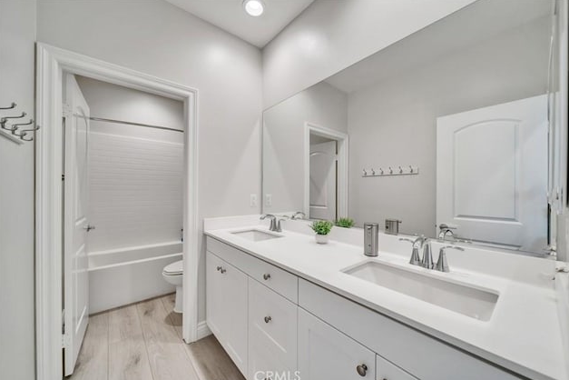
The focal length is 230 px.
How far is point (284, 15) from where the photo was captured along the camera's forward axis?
185 cm

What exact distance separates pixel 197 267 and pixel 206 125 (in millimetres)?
1172

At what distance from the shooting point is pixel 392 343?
652 mm

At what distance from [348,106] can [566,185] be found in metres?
1.19

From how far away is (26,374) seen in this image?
118 cm

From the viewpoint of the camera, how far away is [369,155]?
4.52 feet

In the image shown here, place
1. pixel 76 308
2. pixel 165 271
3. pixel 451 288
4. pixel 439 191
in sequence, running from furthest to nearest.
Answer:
pixel 165 271 → pixel 76 308 → pixel 439 191 → pixel 451 288

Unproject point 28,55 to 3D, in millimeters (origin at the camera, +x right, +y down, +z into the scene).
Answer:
(-1325, -699, 1207)

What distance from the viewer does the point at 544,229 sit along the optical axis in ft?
2.77

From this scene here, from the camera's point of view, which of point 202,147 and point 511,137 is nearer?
point 511,137

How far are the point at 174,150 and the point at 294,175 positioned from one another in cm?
202

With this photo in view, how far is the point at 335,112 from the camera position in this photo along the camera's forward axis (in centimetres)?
159

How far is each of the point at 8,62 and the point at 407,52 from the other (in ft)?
6.18

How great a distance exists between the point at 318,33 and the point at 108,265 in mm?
2867

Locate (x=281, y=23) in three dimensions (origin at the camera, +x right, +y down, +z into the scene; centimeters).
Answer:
(-2, -140, 193)

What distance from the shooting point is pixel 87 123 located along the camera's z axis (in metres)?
2.01

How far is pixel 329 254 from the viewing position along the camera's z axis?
4.09ft

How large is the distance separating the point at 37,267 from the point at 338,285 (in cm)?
161

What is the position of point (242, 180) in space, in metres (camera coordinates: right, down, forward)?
(-0.38, -0.09, 2.13)

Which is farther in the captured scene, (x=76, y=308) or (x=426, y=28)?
(x=76, y=308)

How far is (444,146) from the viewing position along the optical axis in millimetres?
1085

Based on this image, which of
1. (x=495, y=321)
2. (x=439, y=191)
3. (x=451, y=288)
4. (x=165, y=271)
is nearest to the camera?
(x=495, y=321)

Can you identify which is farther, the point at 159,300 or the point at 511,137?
the point at 159,300
